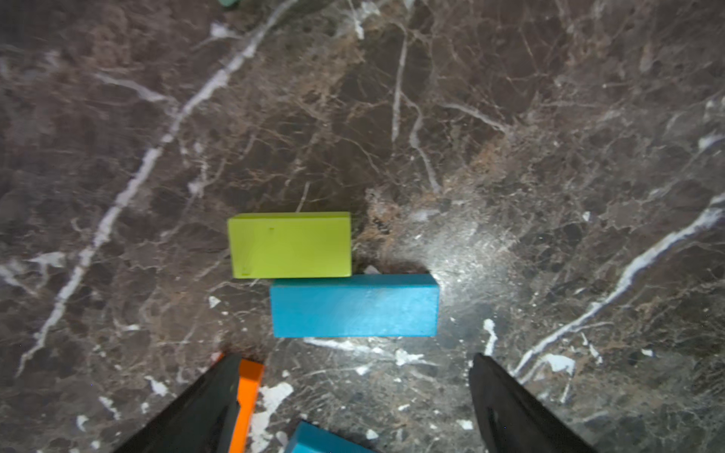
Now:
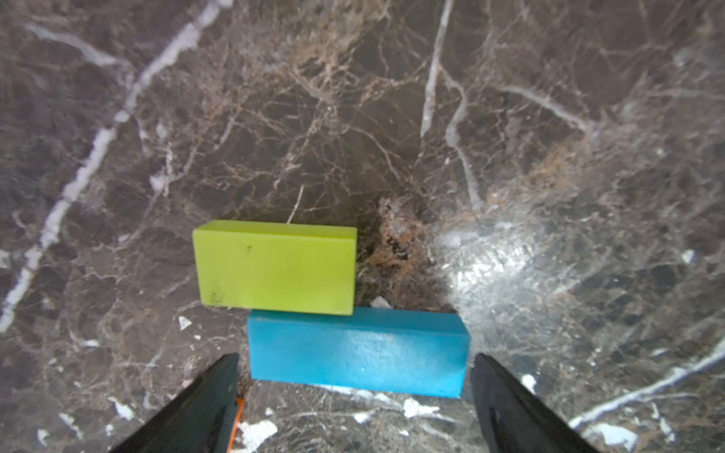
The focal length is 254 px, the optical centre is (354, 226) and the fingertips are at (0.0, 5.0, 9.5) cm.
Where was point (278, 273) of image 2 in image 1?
[294, 248]
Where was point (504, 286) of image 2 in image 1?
[462, 248]
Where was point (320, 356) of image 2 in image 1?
[328, 312]
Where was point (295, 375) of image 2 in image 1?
[309, 331]
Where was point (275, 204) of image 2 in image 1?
[287, 198]
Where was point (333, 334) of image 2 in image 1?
[337, 293]
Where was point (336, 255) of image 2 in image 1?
[337, 229]
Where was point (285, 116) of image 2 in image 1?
[293, 132]
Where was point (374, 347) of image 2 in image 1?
[368, 301]
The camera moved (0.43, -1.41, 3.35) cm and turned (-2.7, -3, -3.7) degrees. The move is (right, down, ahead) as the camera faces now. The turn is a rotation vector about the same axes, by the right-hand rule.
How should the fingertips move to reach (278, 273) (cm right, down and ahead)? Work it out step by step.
Match in image 1: (294, 248)
Lens distortion: small
Without the rotation = (294, 248) rotated by (2.7, 3, 3.7) degrees = (307, 232)
Shift in y = 232 − 273 = -41 px
Pixels from centre = 232 − 226 = 6 px
Depth = (focal length × move down − pixels from centre × move ahead) / shift = (254 × (-1.41) − 6 × 3.35) / (-41) = (-358.14 − 20.1) / (-41) = -378.24 / (-41) = 9.2 cm
Right of the camera = (x − centre x) × depth / focal length = (278 − 354) × 9.2 / 254 = -2.8 cm
Down from the camera = (y − centre y) × depth / focal length = (273 − 226) × 9.2 / 254 = 1.7 cm
From the fingertips = (right, down, depth) − fingertips = (-2.8, 1.7, 9.2) − (0.0, 5.0, 9.5) = (-2.8, -3.3, -0.3) cm
Between the fingers? no
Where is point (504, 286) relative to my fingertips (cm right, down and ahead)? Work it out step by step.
Match in image 1: (462, 248)
Lens distortion: small
Without the rotation = (462, 248) rotated by (2.7, 3, 3.7) degrees = (476, 244)
Shift in y = 244 − 286 = -42 px
Pixels from centre = 244 − 226 = 18 px
Depth = (focal length × move down − pixels from centre × move ahead) / shift = (254 × (-1.41) − 18 × 3.35) / (-42) = (-358.14 − 60.3) / (-42) = -418.44 / (-42) = 10.0 cm
Right of the camera ≈ 5.9 cm
Down from the camera ≈ 2.2 cm
From the fingertips = (right, down, depth) − fingertips = (5.9, 2.2, 10.0) − (0.0, 5.0, 9.5) = (5.9, -2.8, 0.5) cm
Between the fingers? no
